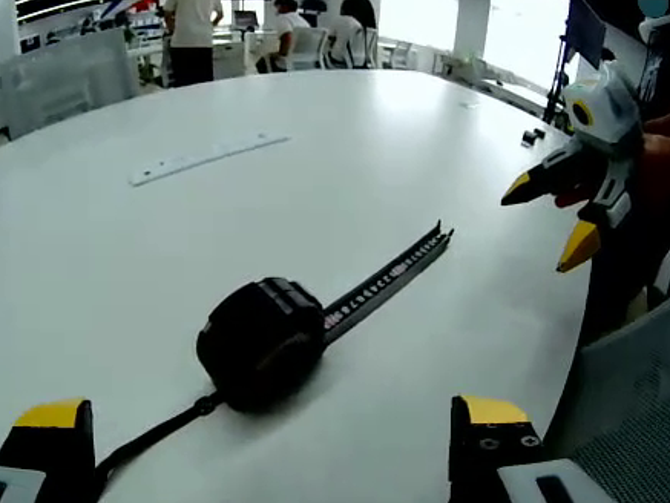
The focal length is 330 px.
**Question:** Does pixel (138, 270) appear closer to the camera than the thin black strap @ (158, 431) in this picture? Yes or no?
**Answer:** No

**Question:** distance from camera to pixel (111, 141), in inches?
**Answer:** 20.5 in

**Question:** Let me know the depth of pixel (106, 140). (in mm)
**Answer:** 526 mm

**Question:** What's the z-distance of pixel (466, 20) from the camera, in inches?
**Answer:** 160.7 in

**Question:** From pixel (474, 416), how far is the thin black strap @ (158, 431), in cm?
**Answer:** 19.8 cm

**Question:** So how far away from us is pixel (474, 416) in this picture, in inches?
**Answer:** 3.7 in

